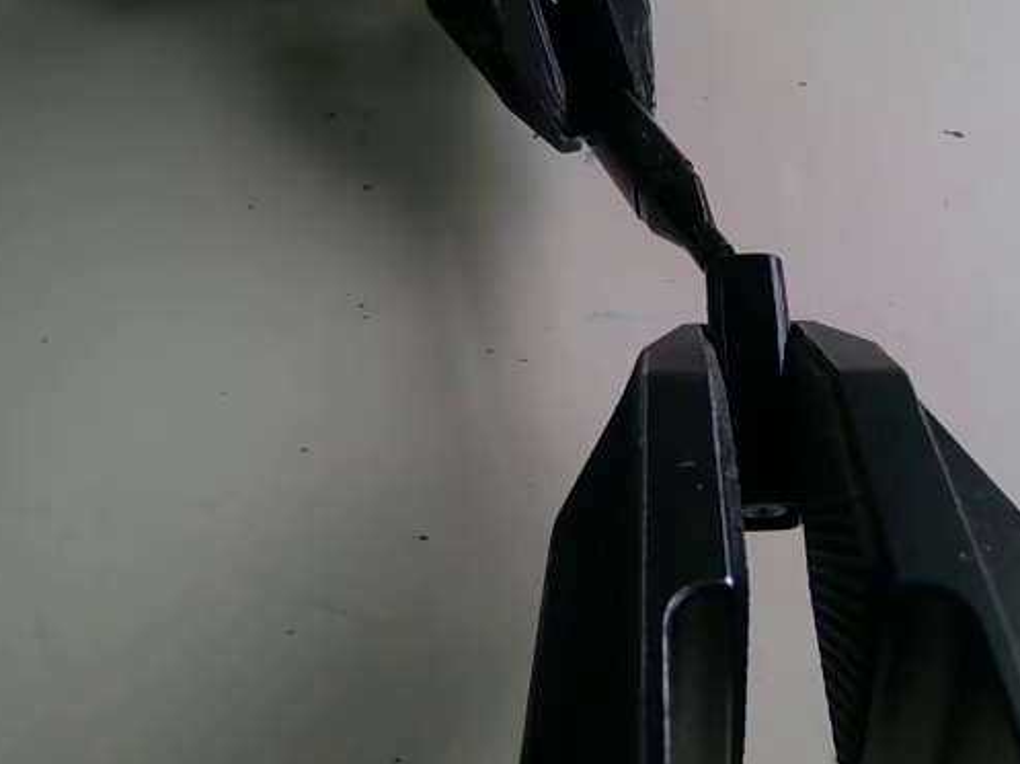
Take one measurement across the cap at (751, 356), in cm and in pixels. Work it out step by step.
Actual span ≈ 3.4 cm
Opposite edges: (745, 254), (762, 529)
Span in the image = sqrt((762 - 745)^2 + (529 - 254)^2) = 276 px
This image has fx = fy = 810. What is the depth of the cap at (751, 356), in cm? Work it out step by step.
Depth = focal length * actual span / span in the image = 810 * 3.4 / 276 = 10.0 cm
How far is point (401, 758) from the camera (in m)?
0.104
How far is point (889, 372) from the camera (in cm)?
7.9
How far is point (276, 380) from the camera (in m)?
0.137
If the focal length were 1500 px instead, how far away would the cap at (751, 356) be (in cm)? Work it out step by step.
Depth = focal length * actual span / span in the image = 1500 * 3.4 / 276 = 18.5 cm
